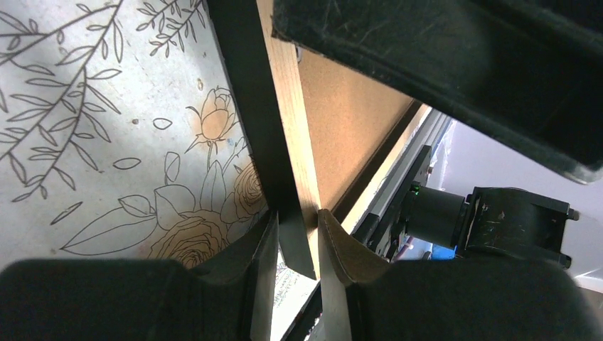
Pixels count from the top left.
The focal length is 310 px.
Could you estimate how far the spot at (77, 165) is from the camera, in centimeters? 7.6 centimeters
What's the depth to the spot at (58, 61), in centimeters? 6.8 centimeters
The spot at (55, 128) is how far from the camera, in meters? 0.070 meters
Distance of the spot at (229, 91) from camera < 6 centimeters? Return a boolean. false
